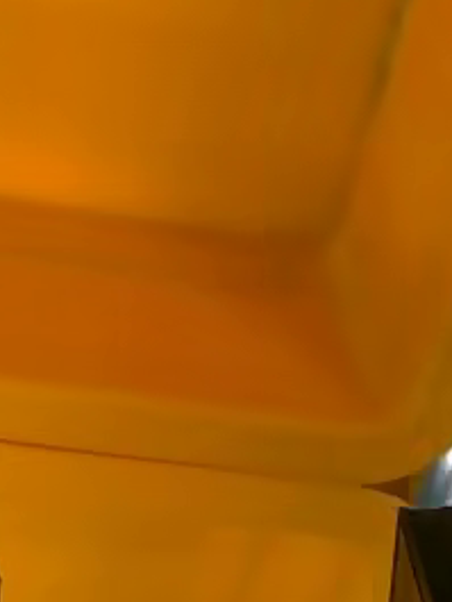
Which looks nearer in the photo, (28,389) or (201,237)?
(28,389)

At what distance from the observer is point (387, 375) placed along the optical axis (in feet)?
0.670

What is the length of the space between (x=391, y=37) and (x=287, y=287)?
0.068 m

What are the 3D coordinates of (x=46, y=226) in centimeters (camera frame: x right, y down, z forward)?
(-4.6, -2.0, 23.1)

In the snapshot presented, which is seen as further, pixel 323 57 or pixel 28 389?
pixel 323 57

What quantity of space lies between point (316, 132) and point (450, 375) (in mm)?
72

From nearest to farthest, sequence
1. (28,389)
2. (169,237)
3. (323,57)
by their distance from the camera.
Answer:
(28,389)
(323,57)
(169,237)

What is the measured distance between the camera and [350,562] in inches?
8.77

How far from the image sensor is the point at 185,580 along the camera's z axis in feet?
1.025

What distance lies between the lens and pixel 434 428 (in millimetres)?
198

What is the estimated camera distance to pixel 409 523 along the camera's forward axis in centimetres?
10.5

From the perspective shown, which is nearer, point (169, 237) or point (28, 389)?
point (28, 389)

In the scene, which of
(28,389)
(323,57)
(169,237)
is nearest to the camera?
(28,389)

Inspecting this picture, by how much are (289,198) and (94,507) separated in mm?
91

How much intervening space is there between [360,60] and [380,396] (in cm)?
8.1

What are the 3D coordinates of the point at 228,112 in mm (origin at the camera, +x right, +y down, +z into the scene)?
(1, -48, 222)

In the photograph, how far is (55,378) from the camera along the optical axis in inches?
7.33

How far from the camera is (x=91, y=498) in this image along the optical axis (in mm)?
202

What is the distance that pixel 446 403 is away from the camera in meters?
0.195

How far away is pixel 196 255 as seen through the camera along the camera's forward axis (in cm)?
23.4

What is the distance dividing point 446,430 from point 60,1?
0.425ft

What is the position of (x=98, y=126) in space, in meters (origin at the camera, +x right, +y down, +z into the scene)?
(-0.032, -0.044, 0.221)

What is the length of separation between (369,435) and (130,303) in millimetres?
61
